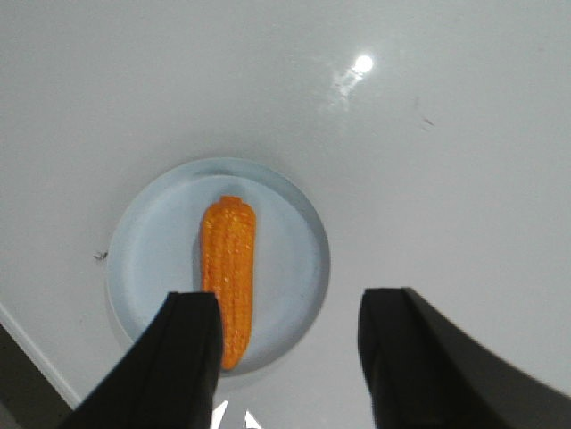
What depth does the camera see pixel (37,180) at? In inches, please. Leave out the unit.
14.9
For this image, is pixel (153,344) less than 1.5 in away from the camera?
No
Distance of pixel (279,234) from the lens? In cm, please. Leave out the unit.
38.5
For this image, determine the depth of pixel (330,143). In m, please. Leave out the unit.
0.399
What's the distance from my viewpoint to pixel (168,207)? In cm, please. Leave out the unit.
38.0
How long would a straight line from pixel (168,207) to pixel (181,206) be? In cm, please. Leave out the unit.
1.1
